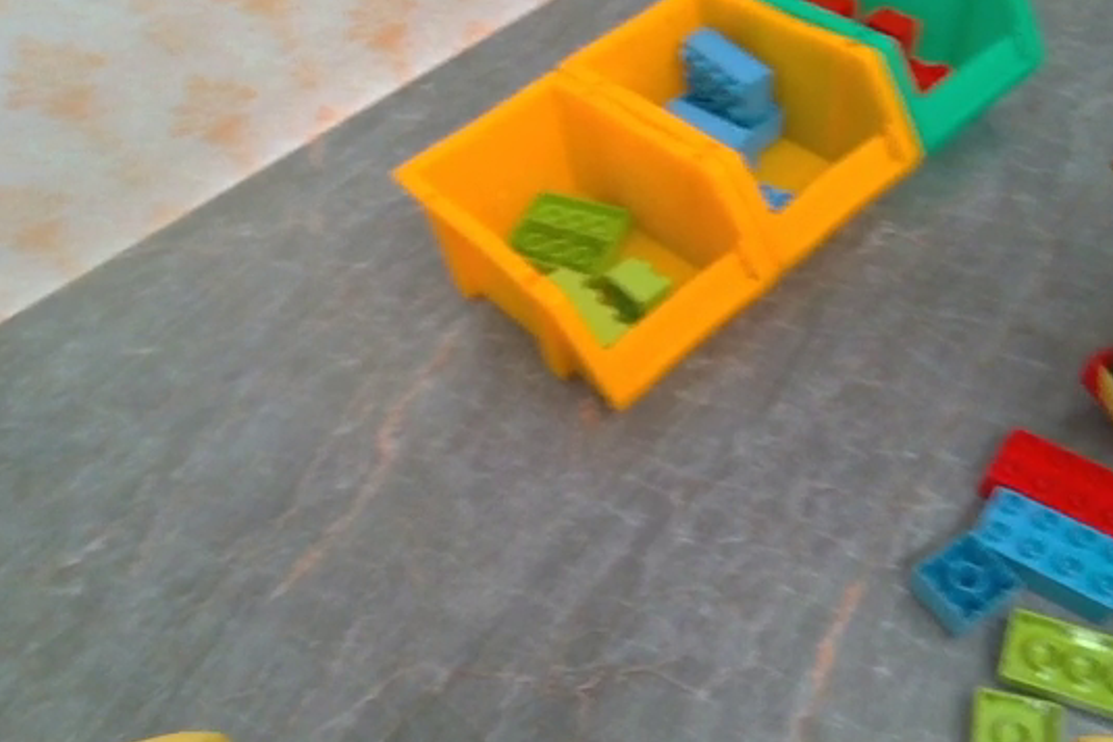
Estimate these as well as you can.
Q1. Sweeping a ruler's edge bottom-to-top across the picture, which object does it meet first, the loose red brick seen at (1066, 483) or the flat green brick seen at (1086, 670)?
A1. The flat green brick.

Q2. If air were blown at the flat green brick seen at (1086, 670) from the photo's middle outward, which way would the flat green brick seen at (1086, 670) be pushed, right or left?
A2. Right.

Q3. Compared with the spot now at the image centre, does the flat green brick seen at (1086, 670) slip out of the picture later or earlier when the camera turns left?
A3. Earlier.

